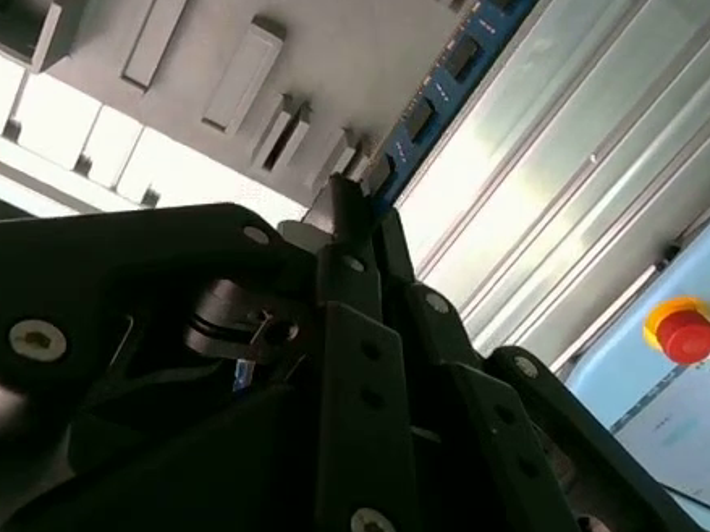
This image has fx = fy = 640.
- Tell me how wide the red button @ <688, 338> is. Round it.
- That'd be about 3 centimetres.
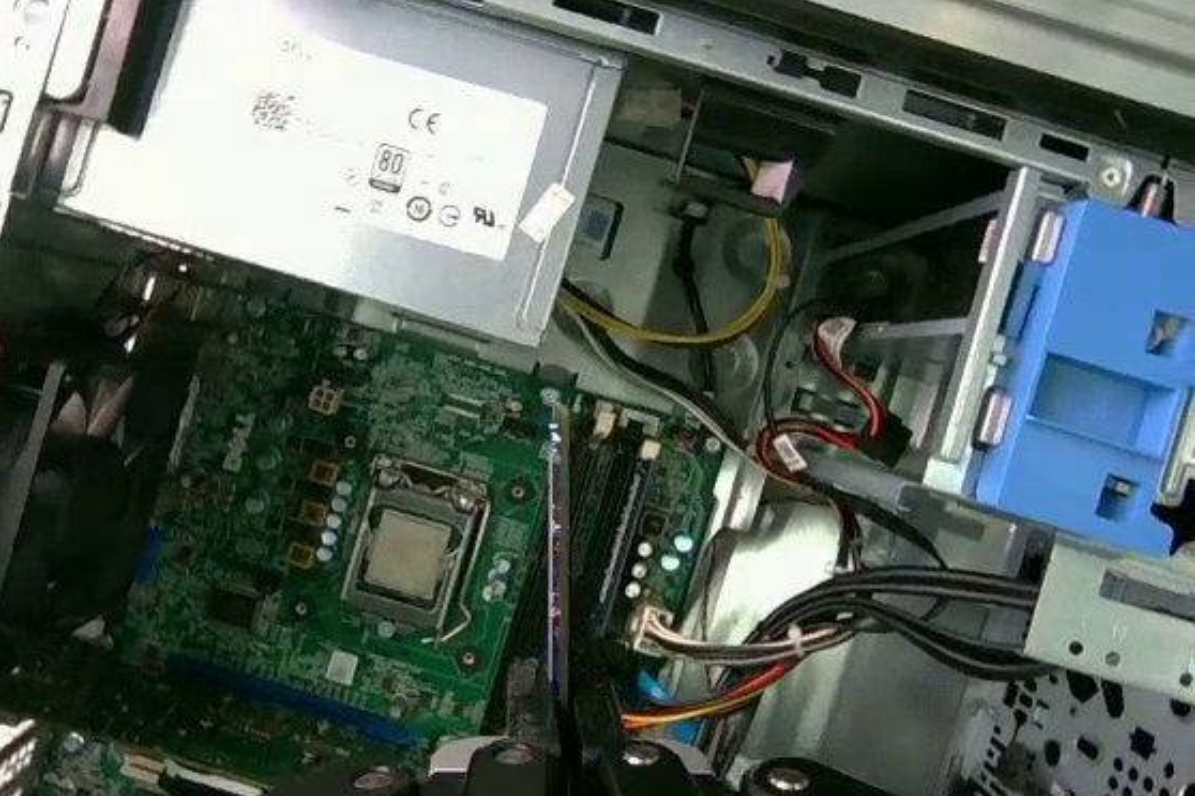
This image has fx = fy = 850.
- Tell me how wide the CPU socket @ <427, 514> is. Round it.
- That'd be about 5 centimetres.
